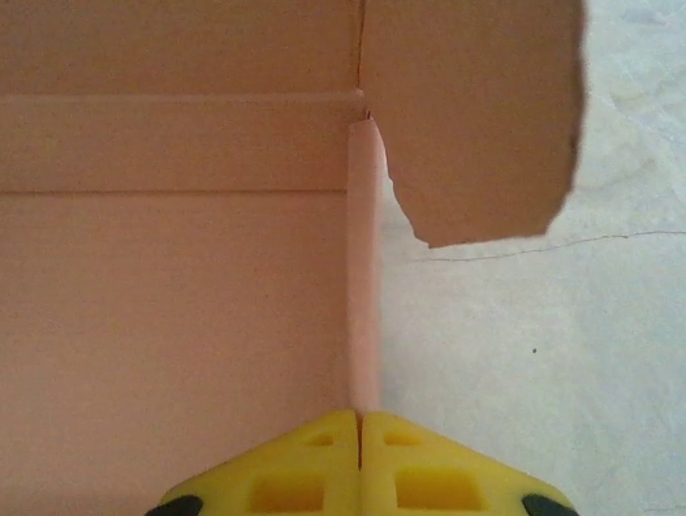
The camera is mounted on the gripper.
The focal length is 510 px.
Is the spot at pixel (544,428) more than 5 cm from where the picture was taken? yes
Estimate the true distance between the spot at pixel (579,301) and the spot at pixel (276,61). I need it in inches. 4.0 in
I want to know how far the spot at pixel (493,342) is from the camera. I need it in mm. 138 mm
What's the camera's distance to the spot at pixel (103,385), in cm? 13.4 cm
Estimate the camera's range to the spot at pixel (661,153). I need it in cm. 15.3 cm
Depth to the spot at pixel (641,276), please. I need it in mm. 143 mm
